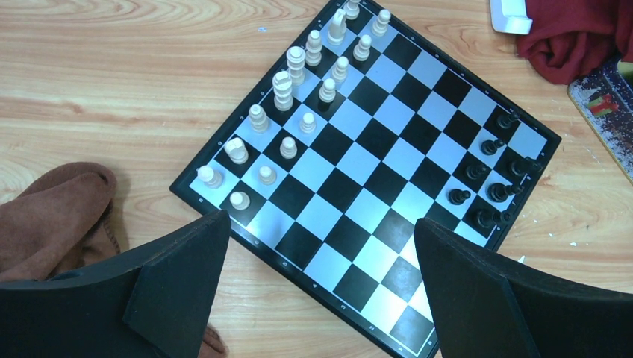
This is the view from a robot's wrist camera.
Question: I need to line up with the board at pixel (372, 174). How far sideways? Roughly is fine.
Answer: Something like 5 cm to the right.

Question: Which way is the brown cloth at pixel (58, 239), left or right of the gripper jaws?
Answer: I'm going with left.

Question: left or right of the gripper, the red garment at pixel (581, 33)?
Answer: I'm going with right.

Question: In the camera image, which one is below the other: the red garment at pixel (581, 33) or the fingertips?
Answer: The fingertips appear below the red garment at pixel (581, 33) in the camera image.

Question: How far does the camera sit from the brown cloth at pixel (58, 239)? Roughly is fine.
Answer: 26 cm.

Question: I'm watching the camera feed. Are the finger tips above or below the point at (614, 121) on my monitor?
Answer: The finger tips appear below the point at (614, 121) in the image.

